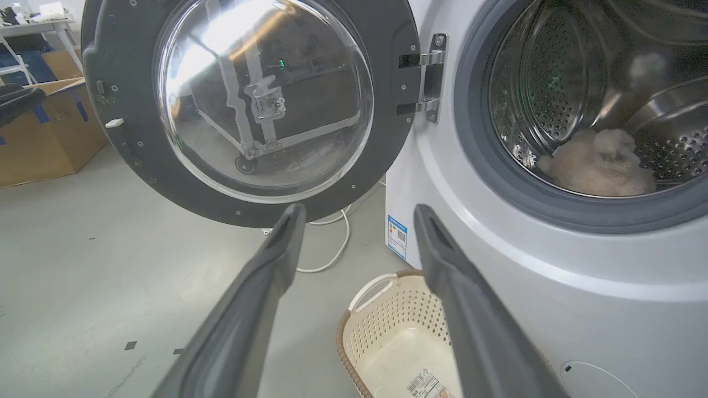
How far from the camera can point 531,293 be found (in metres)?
0.427

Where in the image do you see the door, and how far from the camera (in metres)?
(255, 105), 0.330 metres

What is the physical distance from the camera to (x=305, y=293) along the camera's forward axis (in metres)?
0.684

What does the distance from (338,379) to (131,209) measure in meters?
1.043

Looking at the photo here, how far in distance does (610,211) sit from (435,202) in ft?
0.861

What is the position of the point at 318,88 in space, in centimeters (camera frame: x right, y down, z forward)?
(-4.1, -13.1, 32.7)

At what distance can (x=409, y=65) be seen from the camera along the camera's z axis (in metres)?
0.415

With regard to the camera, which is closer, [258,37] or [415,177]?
[258,37]

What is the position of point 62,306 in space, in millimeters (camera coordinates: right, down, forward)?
(-770, 292, 675)

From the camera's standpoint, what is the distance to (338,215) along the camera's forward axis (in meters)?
0.945

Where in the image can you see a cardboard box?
[44, 133]

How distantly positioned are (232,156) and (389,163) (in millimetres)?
264

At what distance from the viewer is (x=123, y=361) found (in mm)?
558

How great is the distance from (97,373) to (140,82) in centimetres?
61.7

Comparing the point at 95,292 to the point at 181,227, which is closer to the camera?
the point at 95,292

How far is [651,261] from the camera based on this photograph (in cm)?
29.8

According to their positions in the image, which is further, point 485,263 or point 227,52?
point 485,263

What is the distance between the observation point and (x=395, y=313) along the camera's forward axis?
0.562m

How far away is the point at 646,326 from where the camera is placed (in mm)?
308
